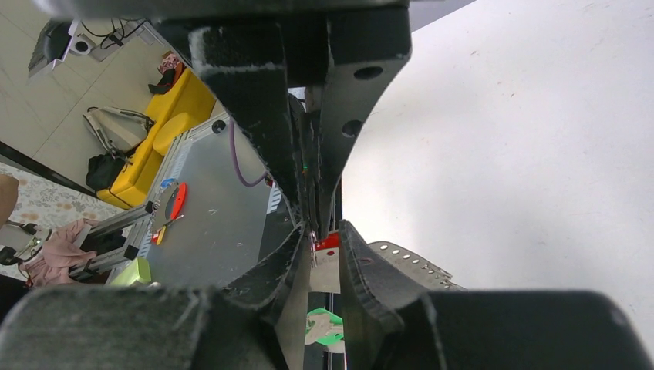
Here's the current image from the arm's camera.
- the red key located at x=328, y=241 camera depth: 17.9 cm
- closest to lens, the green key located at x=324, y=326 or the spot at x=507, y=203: the green key located at x=324, y=326
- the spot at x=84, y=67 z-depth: 267.5 cm
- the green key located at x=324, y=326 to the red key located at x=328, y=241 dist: 7.1 cm
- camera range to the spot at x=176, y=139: 104.0 cm
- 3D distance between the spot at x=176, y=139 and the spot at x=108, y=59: 254.2 cm
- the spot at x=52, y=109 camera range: 238.1 cm
